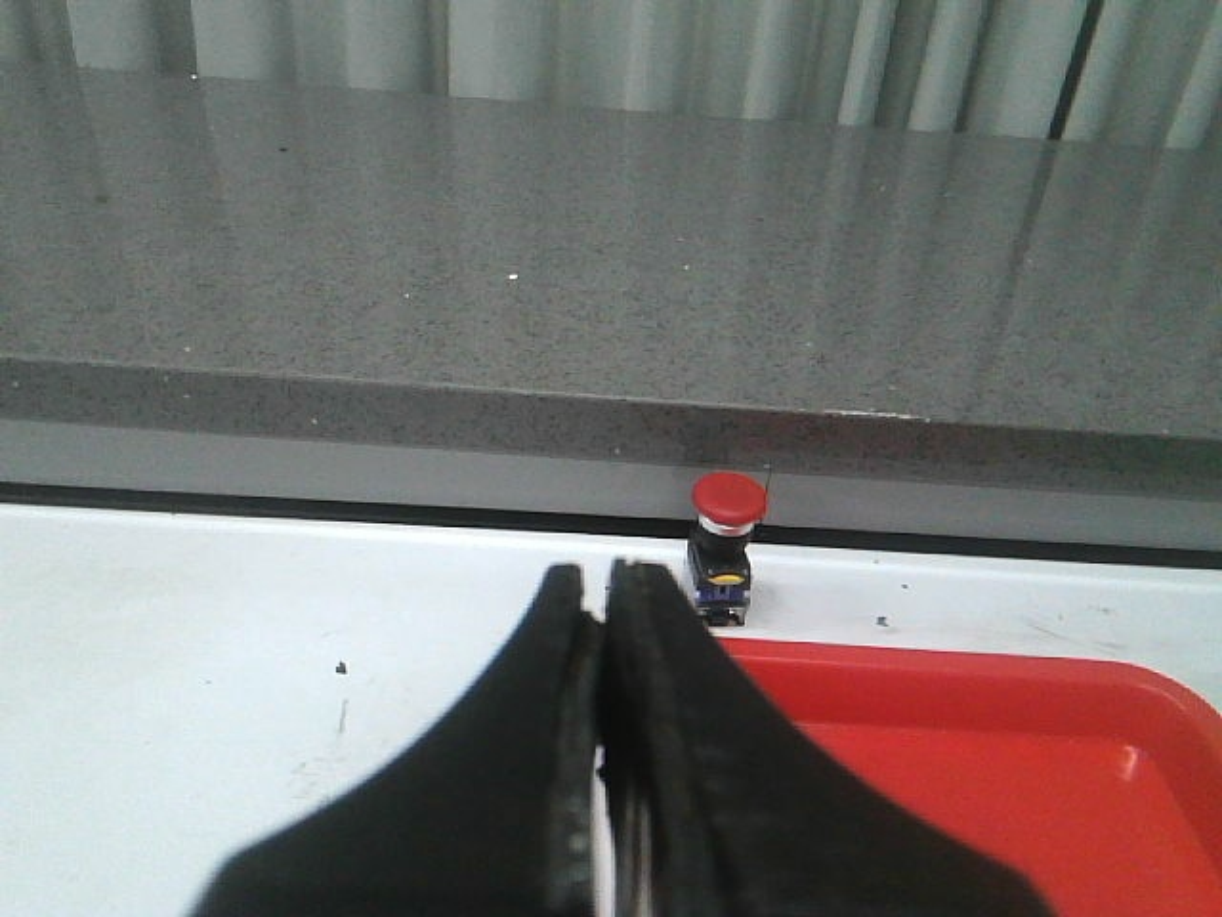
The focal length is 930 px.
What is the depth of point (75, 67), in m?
1.06
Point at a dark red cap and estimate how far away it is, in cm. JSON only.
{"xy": [728, 497], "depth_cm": 47.2}
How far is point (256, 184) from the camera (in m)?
0.77
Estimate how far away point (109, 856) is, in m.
0.37
